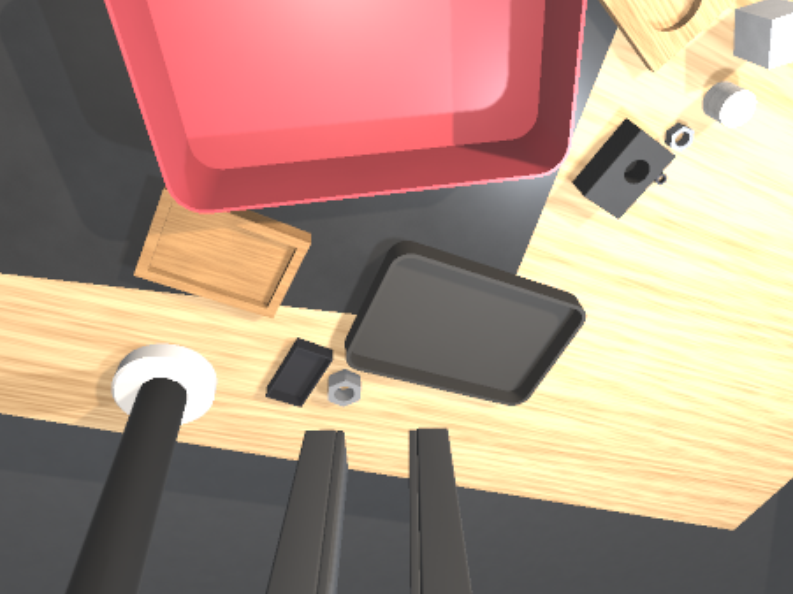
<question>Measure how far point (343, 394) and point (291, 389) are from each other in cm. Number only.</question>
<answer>5</answer>
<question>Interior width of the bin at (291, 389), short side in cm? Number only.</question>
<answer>3</answer>
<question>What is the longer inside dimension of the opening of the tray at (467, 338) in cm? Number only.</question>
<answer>20</answer>
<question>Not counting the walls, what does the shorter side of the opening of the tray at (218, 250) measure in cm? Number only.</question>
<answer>7</answer>
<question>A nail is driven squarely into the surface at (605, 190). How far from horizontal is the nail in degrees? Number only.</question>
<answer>89</answer>
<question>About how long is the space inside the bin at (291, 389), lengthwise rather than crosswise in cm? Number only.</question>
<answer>7</answer>
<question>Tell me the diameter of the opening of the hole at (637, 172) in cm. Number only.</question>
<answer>2</answer>
